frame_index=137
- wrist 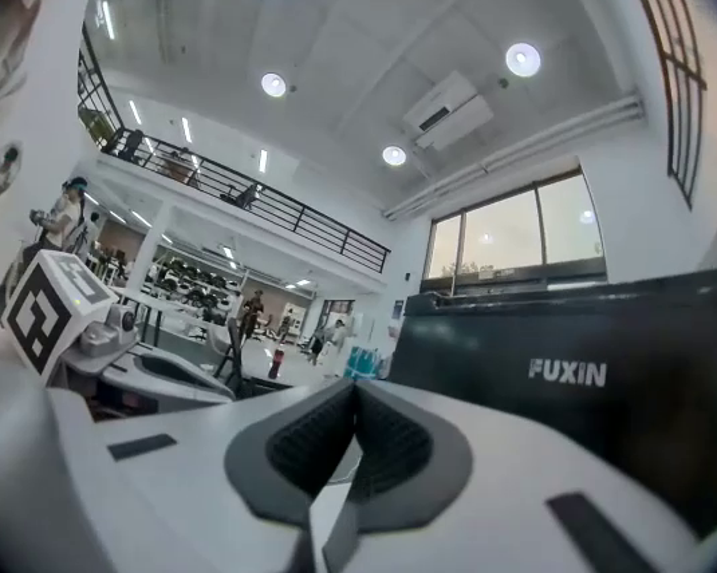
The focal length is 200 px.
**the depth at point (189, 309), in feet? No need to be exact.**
11

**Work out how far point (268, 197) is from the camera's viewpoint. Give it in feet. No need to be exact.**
15

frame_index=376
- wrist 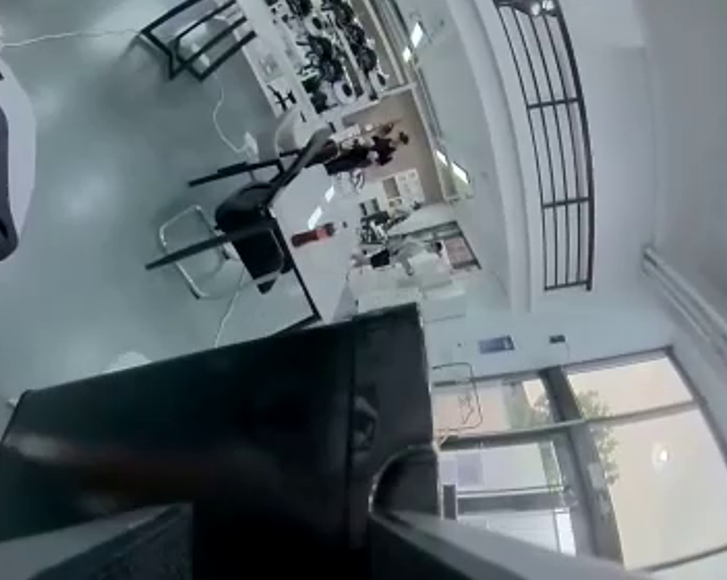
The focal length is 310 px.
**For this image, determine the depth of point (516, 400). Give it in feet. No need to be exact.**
13

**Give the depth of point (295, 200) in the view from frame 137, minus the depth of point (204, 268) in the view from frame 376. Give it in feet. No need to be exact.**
9

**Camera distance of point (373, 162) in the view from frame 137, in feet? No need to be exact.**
19

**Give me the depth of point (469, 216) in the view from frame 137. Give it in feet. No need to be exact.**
15

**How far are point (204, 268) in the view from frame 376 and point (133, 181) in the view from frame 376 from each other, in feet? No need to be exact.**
2

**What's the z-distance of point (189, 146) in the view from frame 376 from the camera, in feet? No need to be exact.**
7

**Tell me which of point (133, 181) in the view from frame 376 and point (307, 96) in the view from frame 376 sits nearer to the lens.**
point (133, 181) in the view from frame 376

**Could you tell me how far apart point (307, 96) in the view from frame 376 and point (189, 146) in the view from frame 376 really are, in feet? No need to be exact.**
9

